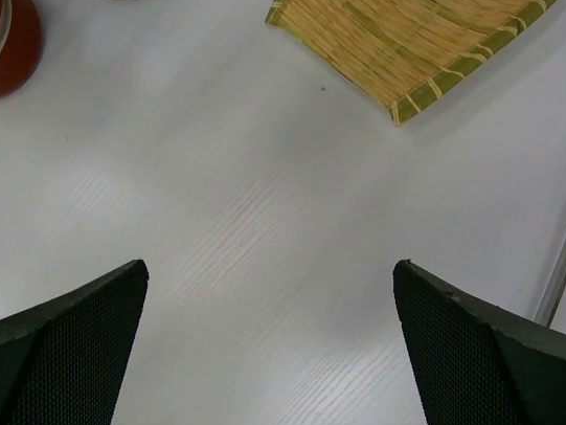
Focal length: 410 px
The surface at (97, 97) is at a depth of 34.5 cm.
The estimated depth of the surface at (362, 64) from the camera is 28.6 cm.
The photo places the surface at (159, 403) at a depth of 31.8 cm.
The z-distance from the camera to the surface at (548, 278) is 27.9 cm.
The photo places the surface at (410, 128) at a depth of 30.1 cm.
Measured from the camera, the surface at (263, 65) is 32.3 cm away.
